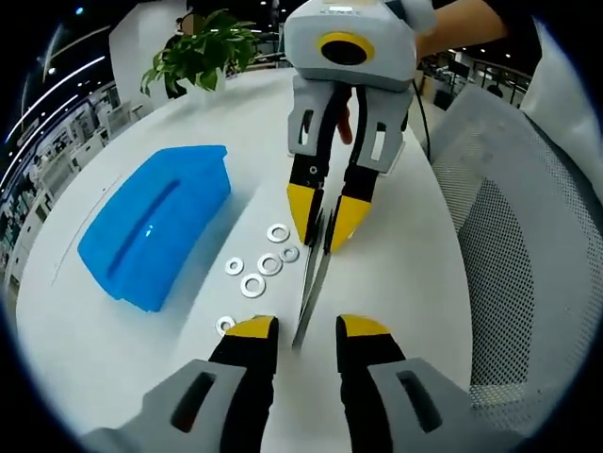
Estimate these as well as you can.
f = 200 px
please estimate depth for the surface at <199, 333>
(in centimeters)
Roughly 11.3 cm.
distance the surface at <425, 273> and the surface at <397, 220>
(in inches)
Approximately 2.3 in.
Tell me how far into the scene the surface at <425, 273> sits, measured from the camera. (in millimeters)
I'd say 139 mm.
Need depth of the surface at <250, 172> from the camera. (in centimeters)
Approximately 23.3 cm.
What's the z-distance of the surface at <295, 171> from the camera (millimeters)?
The depth is 139 mm.
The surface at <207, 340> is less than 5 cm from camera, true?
no
